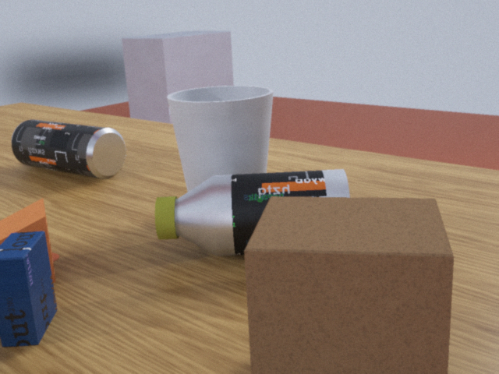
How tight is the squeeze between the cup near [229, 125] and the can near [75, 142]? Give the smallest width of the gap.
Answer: ~5.5 inches
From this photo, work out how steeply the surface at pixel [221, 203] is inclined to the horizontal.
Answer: ~54°
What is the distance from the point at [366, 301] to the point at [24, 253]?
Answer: ~7.2 inches
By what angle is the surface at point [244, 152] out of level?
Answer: ~83°
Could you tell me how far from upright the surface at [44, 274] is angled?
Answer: ~0°
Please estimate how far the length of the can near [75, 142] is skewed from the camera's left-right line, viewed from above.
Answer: ~35°
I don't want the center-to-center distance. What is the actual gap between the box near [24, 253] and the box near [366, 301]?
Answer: ~5.0 inches
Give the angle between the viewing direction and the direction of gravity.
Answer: ~73°
